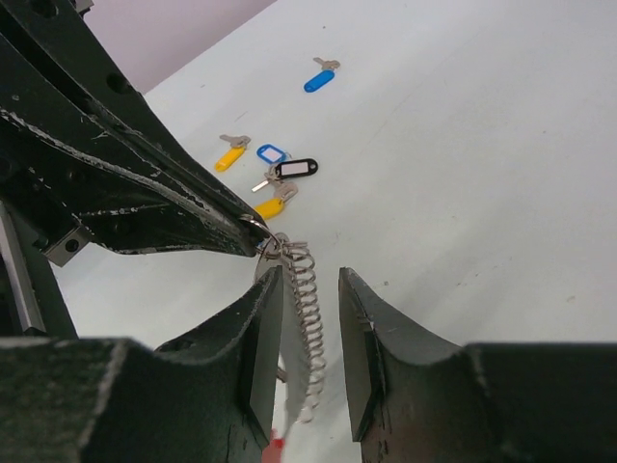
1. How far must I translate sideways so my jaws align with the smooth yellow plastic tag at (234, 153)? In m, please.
It's 0.10 m left.
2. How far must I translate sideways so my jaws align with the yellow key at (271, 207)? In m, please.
It's 0.04 m left.
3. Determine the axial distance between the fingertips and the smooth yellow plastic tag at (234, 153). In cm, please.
30 cm from the fingertips.
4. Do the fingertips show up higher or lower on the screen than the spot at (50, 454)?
In the image, the fingertips appear higher than the spot at (50, 454).
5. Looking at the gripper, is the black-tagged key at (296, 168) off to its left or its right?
Left, I think.
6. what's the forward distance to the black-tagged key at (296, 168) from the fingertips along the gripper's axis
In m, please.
Something like 0.24 m.
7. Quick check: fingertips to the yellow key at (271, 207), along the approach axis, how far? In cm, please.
19 cm in the pointing direction.
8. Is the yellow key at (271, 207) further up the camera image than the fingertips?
Yes.
